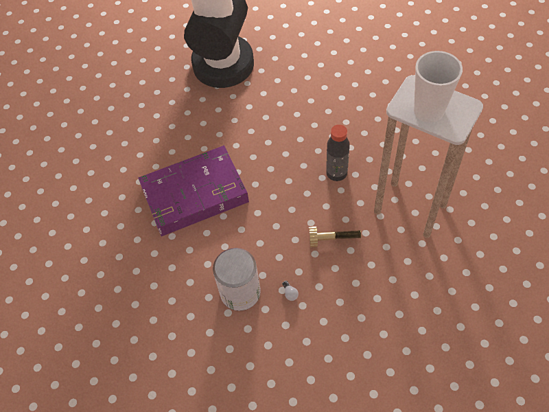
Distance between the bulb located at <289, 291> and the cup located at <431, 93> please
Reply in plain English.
The cup located at <431, 93> lies at a distance from the bulb located at <289, 291> of about 0.44 meters.
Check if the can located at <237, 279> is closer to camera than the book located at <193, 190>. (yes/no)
Yes.
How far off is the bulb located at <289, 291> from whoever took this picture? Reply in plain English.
The camera is separated from the bulb located at <289, 291> by 1.17 meters.
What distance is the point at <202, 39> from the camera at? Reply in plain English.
The image puts the point at <202, 39> at a depth of 1.35 meters.
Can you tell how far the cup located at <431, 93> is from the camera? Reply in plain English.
In camera coordinates, the cup located at <431, 93> has a depth of 0.93 meters.
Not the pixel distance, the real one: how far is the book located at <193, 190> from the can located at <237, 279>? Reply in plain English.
Going straight from the book located at <193, 190> to the can located at <237, 279> covers 0.26 meters.
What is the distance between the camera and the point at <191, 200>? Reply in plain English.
From the lens, the point at <191, 200> is about 1.27 meters away.
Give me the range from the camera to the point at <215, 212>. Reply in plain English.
The image puts the point at <215, 212> at a depth of 1.28 meters.
